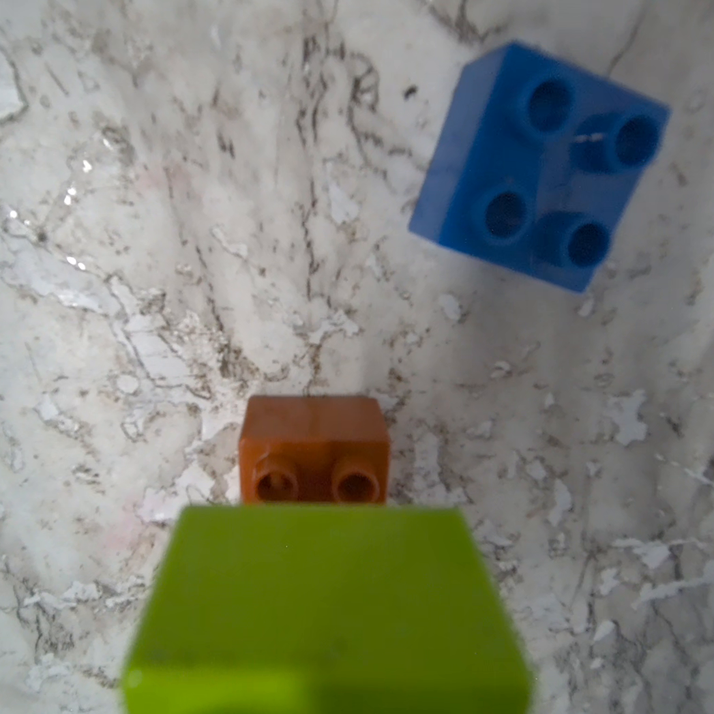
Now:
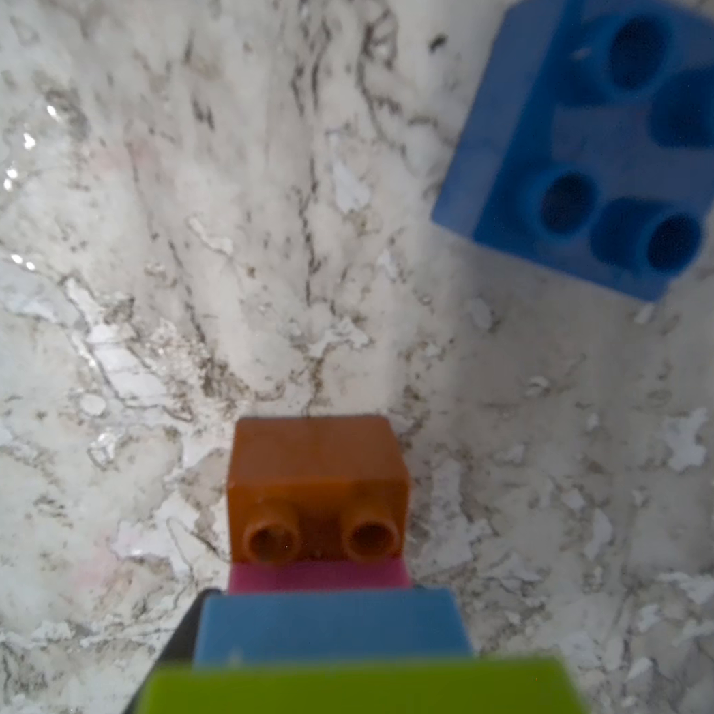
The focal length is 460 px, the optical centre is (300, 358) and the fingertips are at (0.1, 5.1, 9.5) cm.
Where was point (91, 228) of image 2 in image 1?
[133, 235]
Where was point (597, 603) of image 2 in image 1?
[562, 566]
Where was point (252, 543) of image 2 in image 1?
[258, 488]
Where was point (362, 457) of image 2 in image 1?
[350, 423]
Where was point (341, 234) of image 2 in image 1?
[336, 241]
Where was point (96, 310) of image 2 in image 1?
[134, 303]
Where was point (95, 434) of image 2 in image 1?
[128, 410]
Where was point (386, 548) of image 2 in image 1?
[369, 497]
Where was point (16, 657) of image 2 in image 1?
[47, 616]
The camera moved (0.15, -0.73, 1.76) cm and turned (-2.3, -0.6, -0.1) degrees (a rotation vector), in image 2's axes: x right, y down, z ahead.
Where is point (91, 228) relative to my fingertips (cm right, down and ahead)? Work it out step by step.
In image 1: (133, 235)
Lens distortion: small
Without the rotation = (133, 235) rotated by (2.3, 0.6, 0.1) degrees = (137, 215)
Shift in x = 137 - 91 = 46 px
Pixels from centre = 137 - 300 = -163 px
Depth = (focal length * move right - pixels from centre * move ahead) / shift = (460 * 0.15 - (-163) * 1.76) / 46 = (69 - (-286.88)) / 46 = 355.88 / 46 = 7.7 cm
Right of the camera ≈ -3.5 cm
Down from the camera ≈ -2.0 cm
Offset = (right, down, depth) - fingertips = (-3.5, -2.0, 7.7) - (0.1, 5.1, 9.5) = (-3.6, -7.1, -1.8) cm
Would the fingertips close on that exact spot? no
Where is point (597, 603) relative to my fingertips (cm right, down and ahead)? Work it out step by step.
In image 1: (562, 566)
Lens distortion: small
Without the rotation = (562, 566) rotated by (2.3, 0.6, 0.1) degrees = (564, 546)
Shift in y = 546 - 603 = -57 px
Pixels from centre = 546 - 358 = 188 px
Depth = (focal length * move down - pixels from centre * move ahead) / shift = (460 * (-0.73) - 188 * 1.76) / (-57) = (-335.8 - 330.88) / (-57) = -666.68 / (-57) = 11.7 cm
Right of the camera ≈ 7.6 cm
Down from the camera ≈ 5.8 cm
Offset = (right, down, depth) - fingertips = (7.6, 5.8, 11.7) - (0.1, 5.1, 9.5) = (7.5, 0.7, 2.2) cm
Would the fingertips close on that exact spot? no
